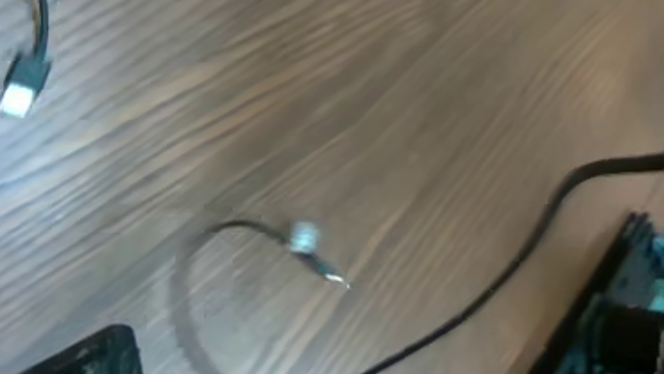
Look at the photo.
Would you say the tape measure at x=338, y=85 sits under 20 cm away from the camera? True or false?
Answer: This photo doesn't show any tape measure.
